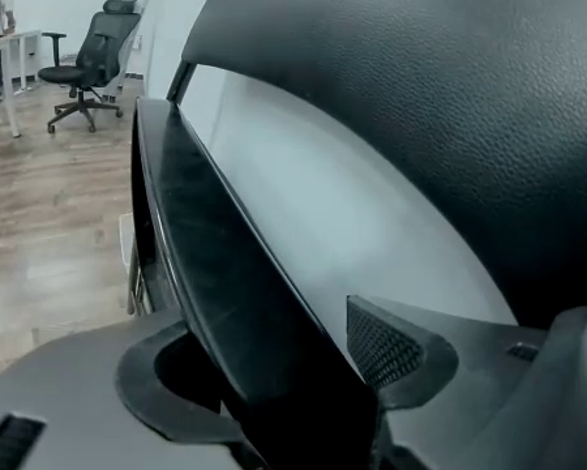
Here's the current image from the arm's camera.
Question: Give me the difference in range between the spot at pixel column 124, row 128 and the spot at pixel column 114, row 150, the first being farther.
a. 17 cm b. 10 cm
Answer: a

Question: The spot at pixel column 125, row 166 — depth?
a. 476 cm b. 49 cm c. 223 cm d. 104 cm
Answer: d

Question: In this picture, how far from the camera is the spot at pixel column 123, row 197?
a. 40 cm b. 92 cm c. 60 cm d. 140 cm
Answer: b

